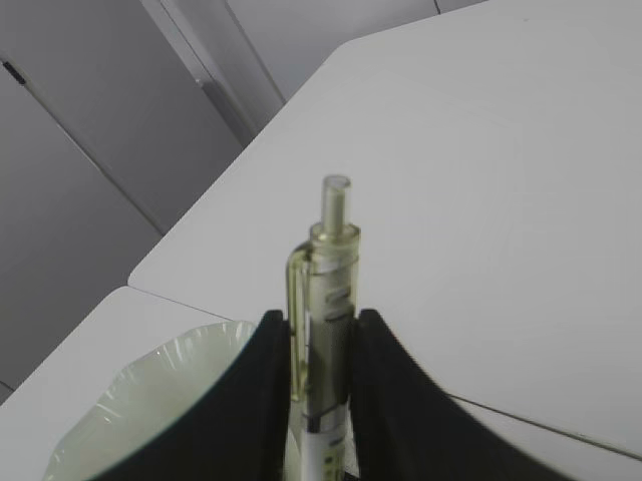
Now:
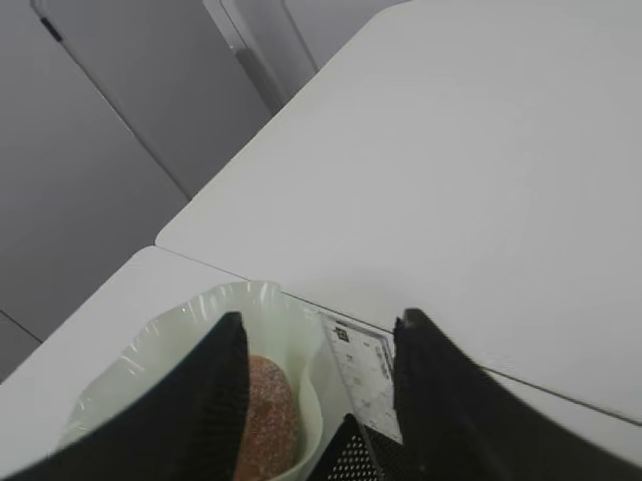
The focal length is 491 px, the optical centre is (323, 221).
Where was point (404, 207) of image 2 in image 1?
[373, 239]
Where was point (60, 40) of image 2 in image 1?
[24, 83]
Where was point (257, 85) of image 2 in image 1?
[225, 117]
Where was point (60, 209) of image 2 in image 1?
[27, 251]
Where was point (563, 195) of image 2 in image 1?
[519, 224]
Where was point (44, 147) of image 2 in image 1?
[9, 189]
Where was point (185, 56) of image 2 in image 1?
[151, 92]
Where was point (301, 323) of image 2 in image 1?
hidden
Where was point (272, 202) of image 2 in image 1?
[244, 237]
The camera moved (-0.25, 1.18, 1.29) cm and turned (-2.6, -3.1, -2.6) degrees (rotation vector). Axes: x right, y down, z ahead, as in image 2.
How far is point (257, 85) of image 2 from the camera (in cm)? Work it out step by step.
Match in image 1: (225, 117)
Lens distortion: small
Without the rotation = (225, 117) rotated by (2.6, 3.1, 2.6) degrees = (257, 91)
Shift in y = 91 - 85 = 6 px, too small to triangulate
Depth ~ 147.4 cm
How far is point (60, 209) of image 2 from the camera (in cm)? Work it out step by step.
Match in image 1: (27, 251)
Lens distortion: small
Without the rotation = (27, 251) rotated by (2.6, 3.1, 2.6) degrees = (62, 216)
Shift in y = 216 - 209 = 7 px, too small to triangulate
Depth ~ 98.2 cm
